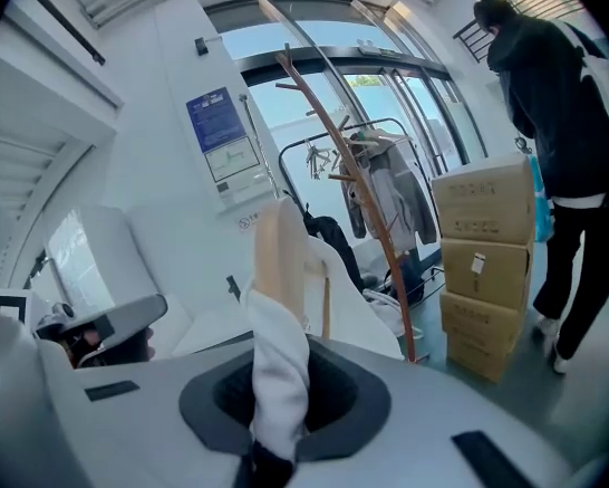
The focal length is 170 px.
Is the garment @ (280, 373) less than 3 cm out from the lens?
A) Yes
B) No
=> B
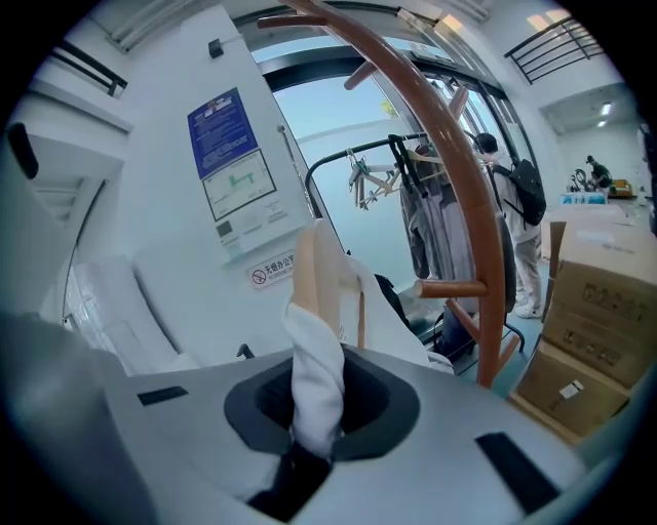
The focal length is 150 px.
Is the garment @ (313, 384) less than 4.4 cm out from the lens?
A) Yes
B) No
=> B
